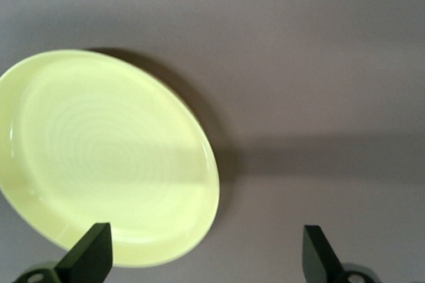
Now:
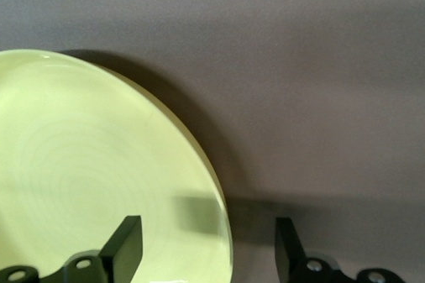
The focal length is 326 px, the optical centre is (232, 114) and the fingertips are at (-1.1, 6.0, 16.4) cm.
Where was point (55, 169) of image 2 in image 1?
[79, 137]
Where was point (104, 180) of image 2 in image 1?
[120, 143]
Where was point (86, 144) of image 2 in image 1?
[105, 117]
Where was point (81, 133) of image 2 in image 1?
[100, 109]
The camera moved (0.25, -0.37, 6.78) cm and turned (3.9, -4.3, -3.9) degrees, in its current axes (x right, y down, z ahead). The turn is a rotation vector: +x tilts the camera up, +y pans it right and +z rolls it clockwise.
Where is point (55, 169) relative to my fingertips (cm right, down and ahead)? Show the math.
Match in image 1: (79, 137)
Lens distortion: small
With the camera's turn undone = (79, 137) rotated by (-3.9, 4.3, 3.9) degrees = (105, 149)
Parallax in x = 105 - 55 = 50 px
Pixels from centre = 105 - 232 = -127 px
Depth = (focal length · move right - pixels from centre · move ahead) / parallax = (326 · 0.25 - (-127) · 6.78) / 50 = (81.5 - (-861.06)) / 50 = 942.56 / 50 = 18.9 cm
Right of the camera = (x - centre x) · depth / focal length = (55 - 232) · 18.9 / 326 = -10.3 cm
Down from the camera = (y - centre y) · depth / focal length = (169 - 114) · 18.9 / 326 = 3.2 cm
Offset = (right, down, depth) - fingertips = (-10.3, 3.2, 18.9) - (-1.1, 6.0, 16.4) = (-9.2, -2.8, 2.5) cm
Between the fingers? no
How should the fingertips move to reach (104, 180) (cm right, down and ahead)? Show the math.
Match in image 1: (120, 143)
Lens distortion: small
With the camera's turn undone = (120, 143) rotated by (-3.9, 4.3, 3.9) degrees = (144, 158)
Parallax in x = 144 - 104 = 40 px
Pixels from centre = 144 - 232 = -88 px
Depth = (focal length · move right - pixels from centre · move ahead) / parallax = (326 · 0.25 - (-88) · 6.78) / 40 = (81.5 - (-596.64)) / 40 = 678.14 / 40 = 17.0 cm
Right of the camera = (x - centre x) · depth / focal length = (104 - 232) · 17.0 / 326 = -6.7 cm
Down from the camera = (y - centre y) · depth / focal length = (180 - 114) · 17.0 / 326 = 3.4 cm
Offset = (right, down, depth) - fingertips = (-6.7, 3.4, 17.0) - (-1.1, 6.0, 16.4) = (-5.6, -2.6, 0.6) cm
Between the fingers? no
